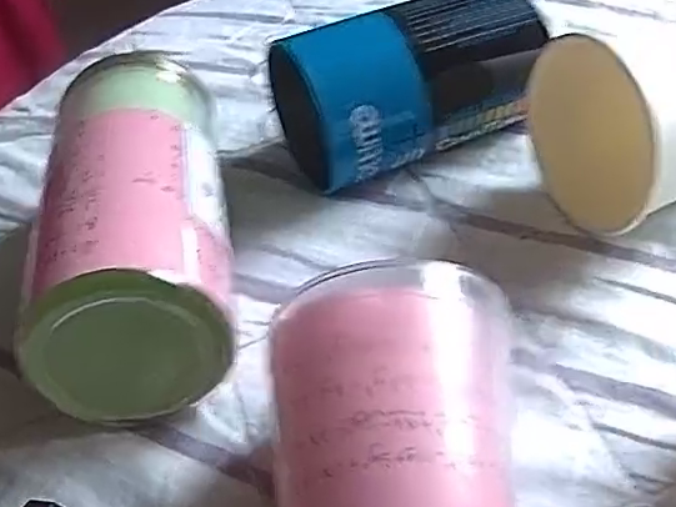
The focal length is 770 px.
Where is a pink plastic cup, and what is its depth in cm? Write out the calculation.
Position in the image: (391, 396)
Edge pixels: (276, 446), (510, 437)
Apparent size = sqrt((510 - 276)^2 + (446 - 437)^2) = 234 px
Physical size: about 5.5 cm
Depth = focal length * physical size / apparent size = 770 * 5.5 / 234 = 18.1 cm
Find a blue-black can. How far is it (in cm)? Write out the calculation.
Position in the image: (377, 91)
Edge pixels: (389, 6), (439, 150)
Apparent size = sqrt((439 - 389)^2 + (150 - 6)^2) = 152 px
Physical size: about 6.0 cm
Depth = focal length * physical size / apparent size = 770 * 6.0 / 152 = 30.4 cm
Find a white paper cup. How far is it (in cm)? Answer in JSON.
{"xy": [649, 119], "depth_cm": 23.4}
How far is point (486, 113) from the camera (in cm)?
30.3
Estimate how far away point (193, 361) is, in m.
0.223
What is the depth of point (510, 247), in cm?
28.0
